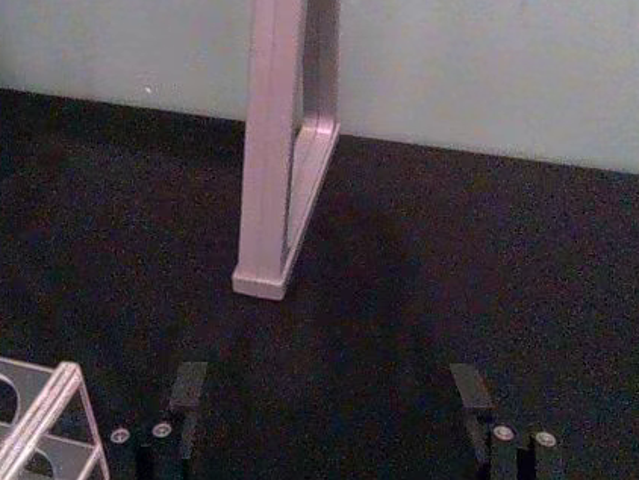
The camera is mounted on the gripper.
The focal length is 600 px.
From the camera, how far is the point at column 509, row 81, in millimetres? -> 387 millimetres
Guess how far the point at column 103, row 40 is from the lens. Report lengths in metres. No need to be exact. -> 0.42 metres
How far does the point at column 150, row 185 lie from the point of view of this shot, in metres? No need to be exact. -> 0.36 metres
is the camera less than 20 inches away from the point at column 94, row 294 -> yes
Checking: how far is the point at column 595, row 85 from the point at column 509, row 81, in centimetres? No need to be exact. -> 5 centimetres
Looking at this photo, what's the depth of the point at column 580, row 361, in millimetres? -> 275 millimetres
